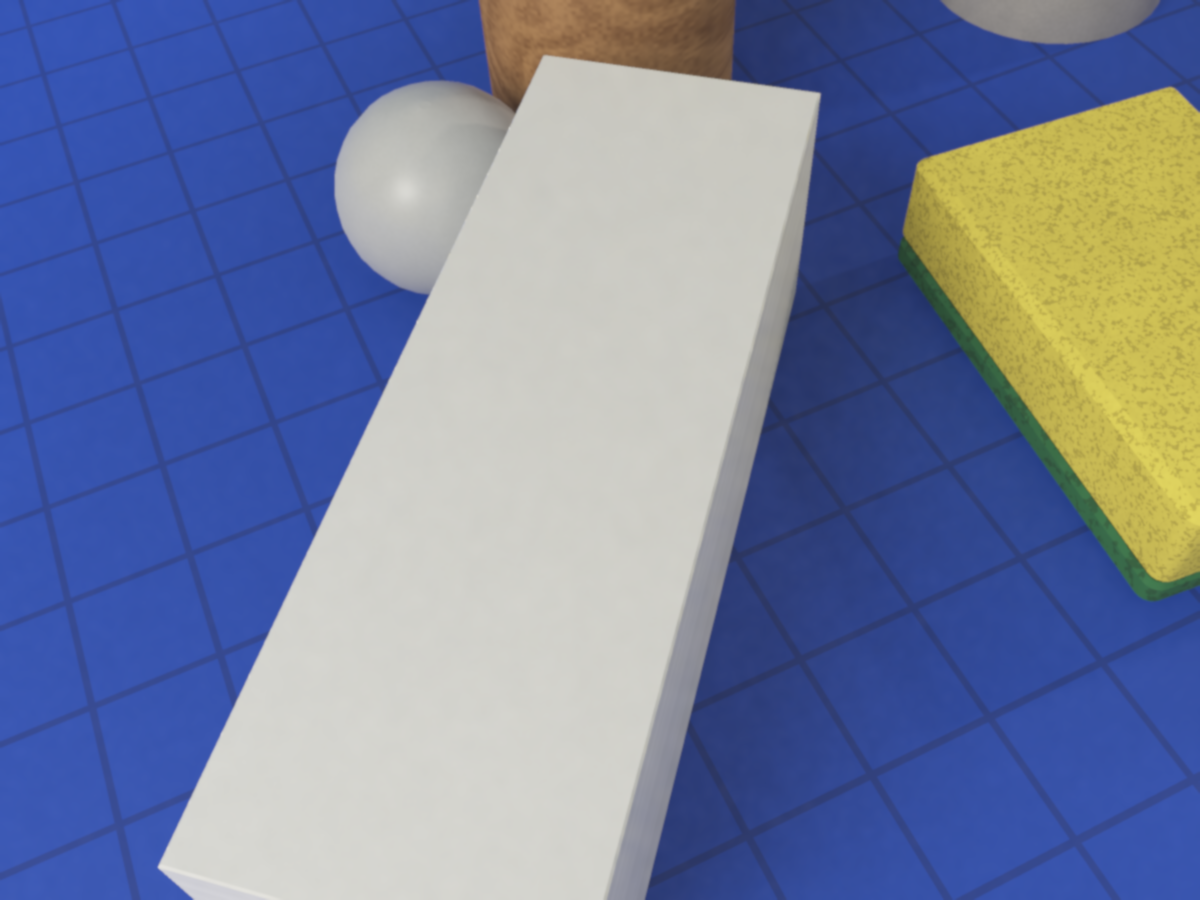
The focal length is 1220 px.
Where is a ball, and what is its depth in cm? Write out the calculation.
Position in the image: (416, 176)
Opposite edges: (366, 261), (451, 82)
Span in the image = √((451 − 366)² + (261 − 82)²) = 198 px
Real span ≈ 3.9 cm
Depth = focal length × real span / span in the image = 1220 × 3.9 / 198 = 24.0 cm
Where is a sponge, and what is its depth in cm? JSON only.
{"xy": [1084, 311], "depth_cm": 21.4}
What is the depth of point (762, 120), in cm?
21.1
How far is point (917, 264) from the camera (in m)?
0.253
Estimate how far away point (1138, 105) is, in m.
0.245
